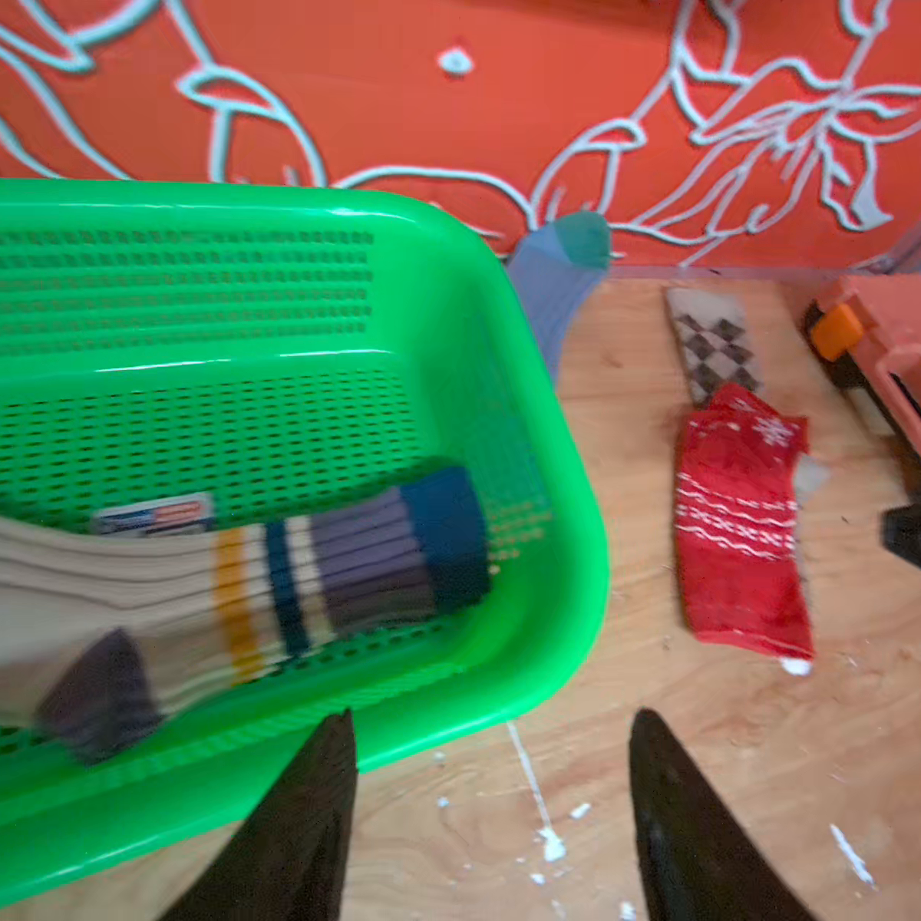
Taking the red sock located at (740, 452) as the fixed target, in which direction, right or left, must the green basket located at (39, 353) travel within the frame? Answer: Right
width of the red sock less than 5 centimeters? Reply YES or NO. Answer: NO
